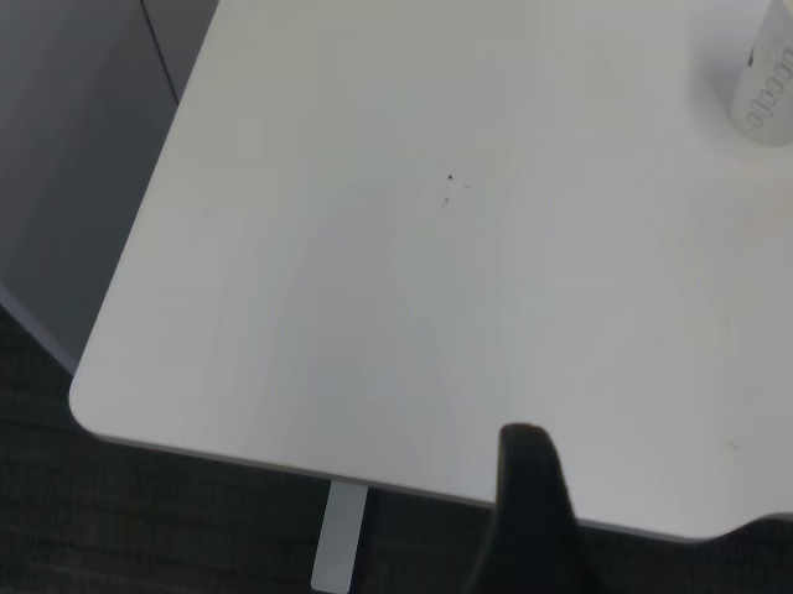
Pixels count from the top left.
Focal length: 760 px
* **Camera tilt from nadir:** 27 degrees
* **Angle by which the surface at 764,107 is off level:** 87 degrees
